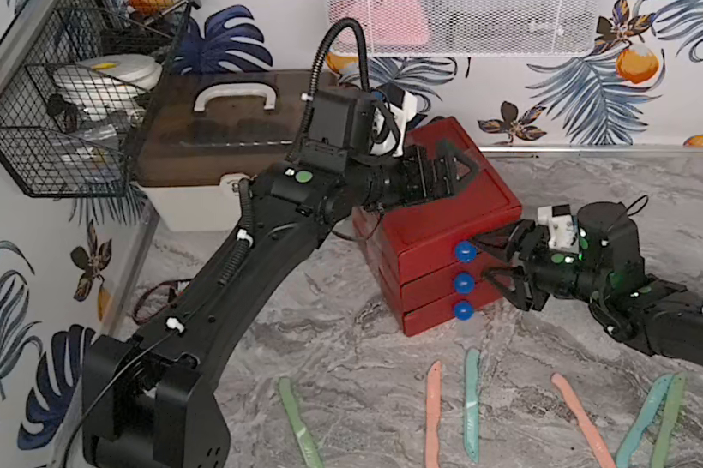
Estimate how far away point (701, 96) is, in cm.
117.9
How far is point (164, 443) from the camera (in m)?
0.459
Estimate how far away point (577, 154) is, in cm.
127.4
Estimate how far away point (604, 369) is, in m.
0.961
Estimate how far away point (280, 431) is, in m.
0.897
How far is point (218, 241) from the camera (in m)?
1.105
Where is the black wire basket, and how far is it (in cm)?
(67, 107), 84.0 cm
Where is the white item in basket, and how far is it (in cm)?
(111, 87), 81.7 cm
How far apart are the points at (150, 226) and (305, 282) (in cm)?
35.3
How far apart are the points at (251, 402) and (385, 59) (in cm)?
60.8
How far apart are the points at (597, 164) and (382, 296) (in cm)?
49.9
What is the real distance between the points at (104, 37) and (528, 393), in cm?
82.1
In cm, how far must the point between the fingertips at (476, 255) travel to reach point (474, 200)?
7.6
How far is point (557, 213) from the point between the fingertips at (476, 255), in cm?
12.8
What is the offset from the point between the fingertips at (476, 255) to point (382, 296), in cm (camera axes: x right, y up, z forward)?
-14.1, -7.3, 15.3
